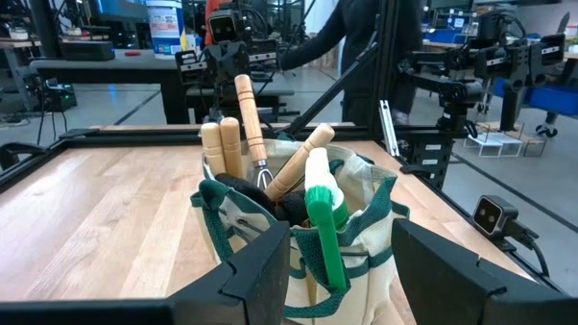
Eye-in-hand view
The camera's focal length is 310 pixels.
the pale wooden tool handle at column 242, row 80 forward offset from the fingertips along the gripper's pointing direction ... 24.7 cm
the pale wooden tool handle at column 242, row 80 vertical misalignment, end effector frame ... 3.8 cm up
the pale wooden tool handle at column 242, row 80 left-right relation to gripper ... left
